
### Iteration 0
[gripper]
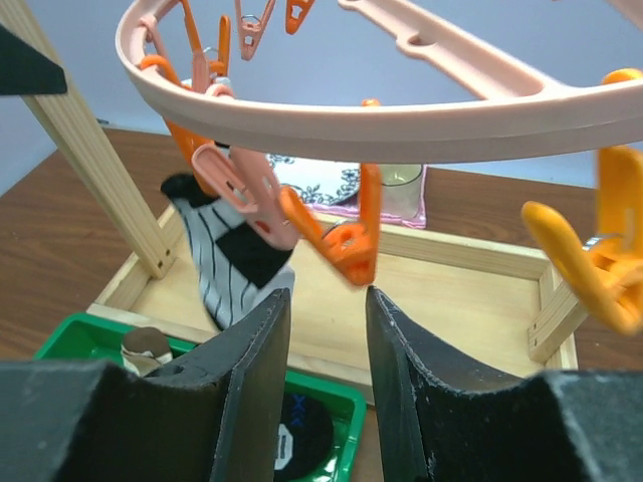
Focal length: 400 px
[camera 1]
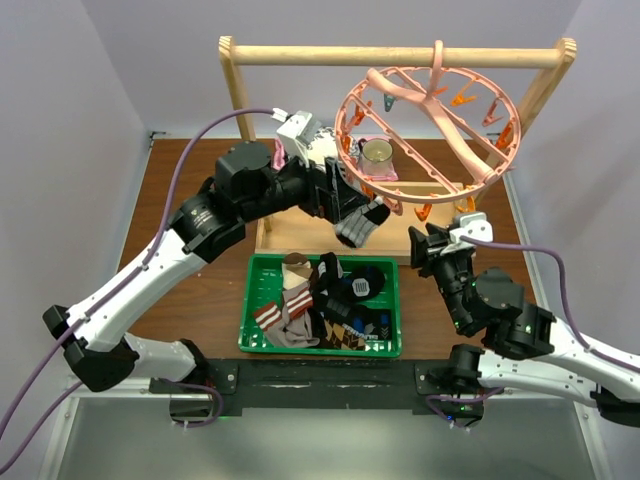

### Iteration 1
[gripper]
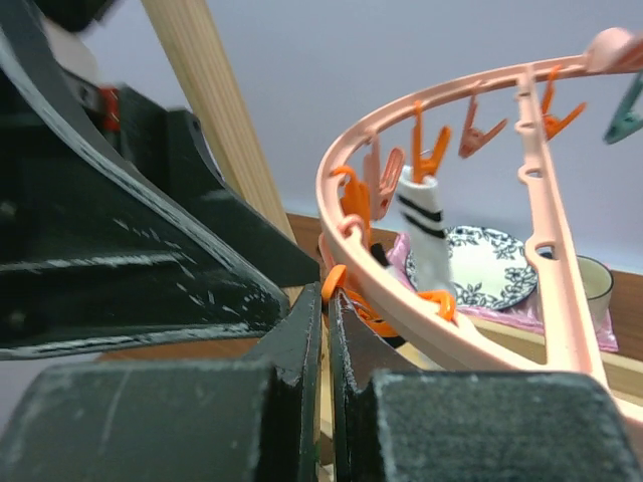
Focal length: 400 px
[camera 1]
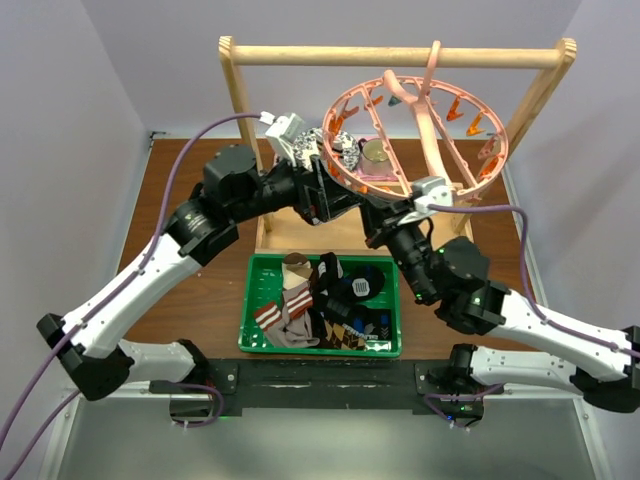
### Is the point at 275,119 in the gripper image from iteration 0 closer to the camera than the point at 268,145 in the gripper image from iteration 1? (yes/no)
Yes.

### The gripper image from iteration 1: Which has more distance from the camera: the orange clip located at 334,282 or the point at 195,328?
The orange clip located at 334,282.

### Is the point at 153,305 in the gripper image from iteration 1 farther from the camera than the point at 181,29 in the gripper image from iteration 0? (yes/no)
No.

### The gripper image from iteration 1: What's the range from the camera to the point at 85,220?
11.2 cm.

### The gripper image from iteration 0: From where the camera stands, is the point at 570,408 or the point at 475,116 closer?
The point at 570,408.

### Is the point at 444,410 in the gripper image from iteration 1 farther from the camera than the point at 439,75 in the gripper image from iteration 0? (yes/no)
No.

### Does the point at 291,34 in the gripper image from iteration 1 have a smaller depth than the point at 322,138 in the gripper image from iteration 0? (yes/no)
No.

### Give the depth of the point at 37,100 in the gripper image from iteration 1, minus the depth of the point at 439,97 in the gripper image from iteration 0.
-57.2 cm.

